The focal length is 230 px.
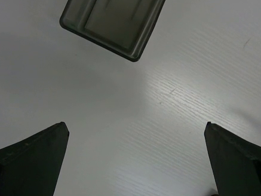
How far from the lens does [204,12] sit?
0.28 metres

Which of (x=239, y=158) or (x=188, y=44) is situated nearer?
(x=239, y=158)

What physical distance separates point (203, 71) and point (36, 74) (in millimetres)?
203

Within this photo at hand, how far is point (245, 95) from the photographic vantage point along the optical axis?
0.30m

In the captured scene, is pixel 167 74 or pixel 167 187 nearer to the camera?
pixel 167 74

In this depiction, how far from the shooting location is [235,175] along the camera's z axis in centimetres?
9.7

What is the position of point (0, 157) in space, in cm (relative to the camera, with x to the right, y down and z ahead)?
(-5.0, 2.3, 9.4)

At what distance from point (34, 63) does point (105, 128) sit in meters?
0.12

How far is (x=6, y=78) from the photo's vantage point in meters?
0.28

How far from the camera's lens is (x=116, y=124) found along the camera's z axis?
29.6 cm

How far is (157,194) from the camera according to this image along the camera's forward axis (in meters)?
0.32

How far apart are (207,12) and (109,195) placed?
266 mm

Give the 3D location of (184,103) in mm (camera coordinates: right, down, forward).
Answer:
(69, 7, 296)

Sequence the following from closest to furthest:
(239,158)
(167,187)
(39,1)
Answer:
(239,158), (39,1), (167,187)

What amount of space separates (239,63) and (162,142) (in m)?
0.14

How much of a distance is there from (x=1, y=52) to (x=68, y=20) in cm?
8.6

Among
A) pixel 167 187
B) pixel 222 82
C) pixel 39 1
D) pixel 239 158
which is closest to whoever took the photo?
pixel 239 158

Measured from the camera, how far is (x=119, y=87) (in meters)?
0.29

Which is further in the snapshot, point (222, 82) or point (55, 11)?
point (222, 82)

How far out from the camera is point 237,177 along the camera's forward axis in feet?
0.31

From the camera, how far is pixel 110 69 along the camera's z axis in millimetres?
284

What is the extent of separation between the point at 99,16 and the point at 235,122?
0.22 m

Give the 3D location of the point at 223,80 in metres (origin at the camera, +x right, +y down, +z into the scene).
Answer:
(0.119, -0.023, 0.293)
